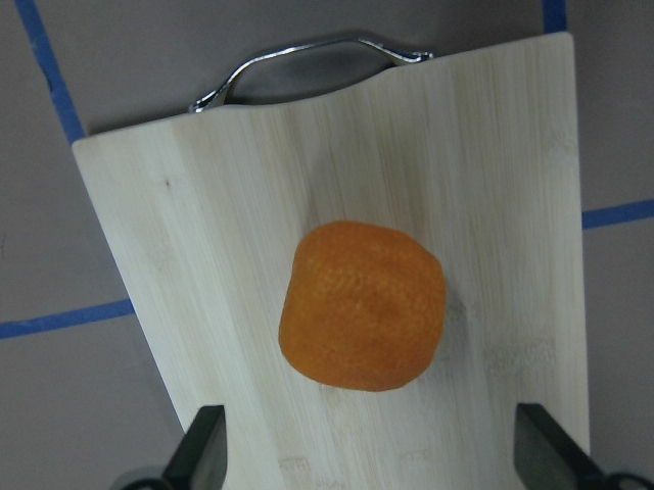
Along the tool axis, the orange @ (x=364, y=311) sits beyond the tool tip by 2.5 centimeters.
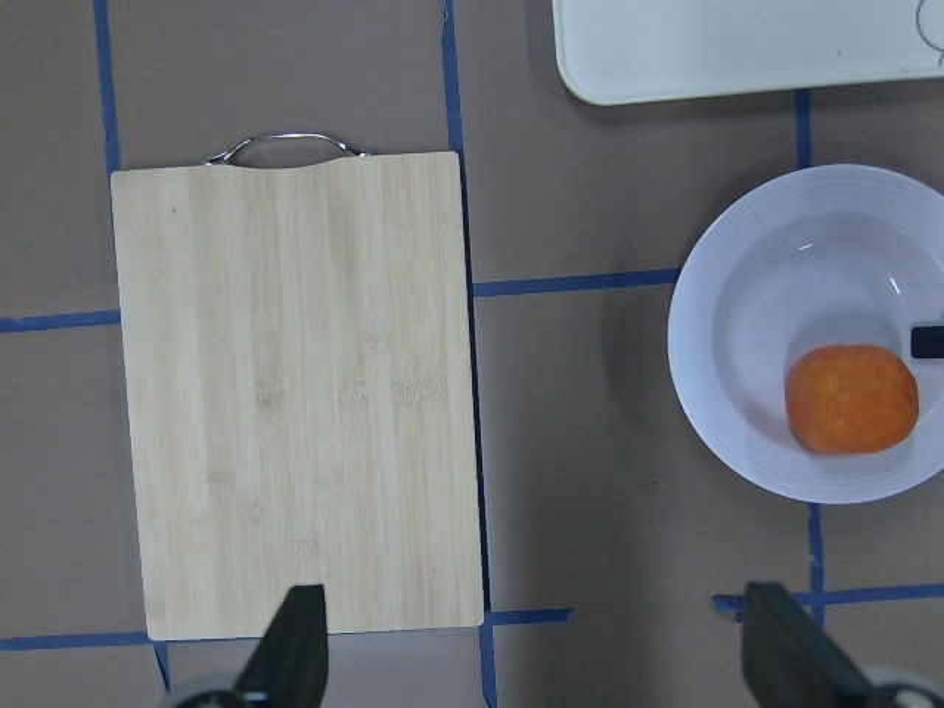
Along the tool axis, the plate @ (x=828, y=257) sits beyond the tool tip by 32.0 centimeters.
